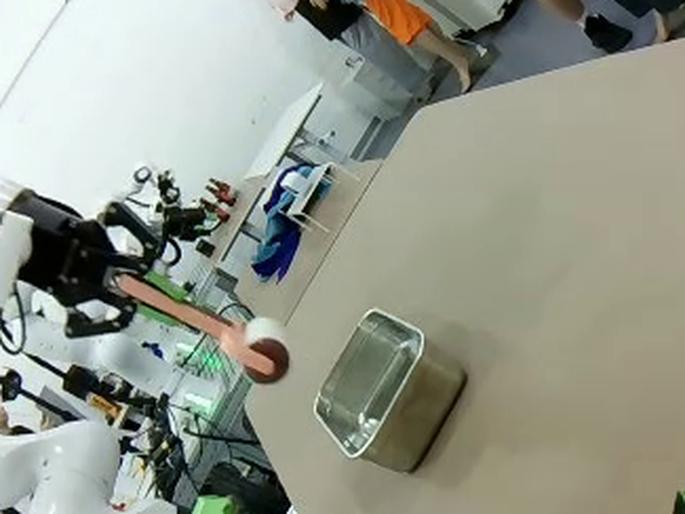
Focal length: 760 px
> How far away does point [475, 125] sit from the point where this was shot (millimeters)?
997 millimeters
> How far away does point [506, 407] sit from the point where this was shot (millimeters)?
574 millimeters
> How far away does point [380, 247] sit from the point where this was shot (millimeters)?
1062 millimeters
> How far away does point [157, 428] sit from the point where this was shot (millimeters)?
2680 millimeters
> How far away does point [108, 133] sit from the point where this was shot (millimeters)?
4417 millimeters
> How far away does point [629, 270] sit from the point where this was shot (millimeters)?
527 millimeters
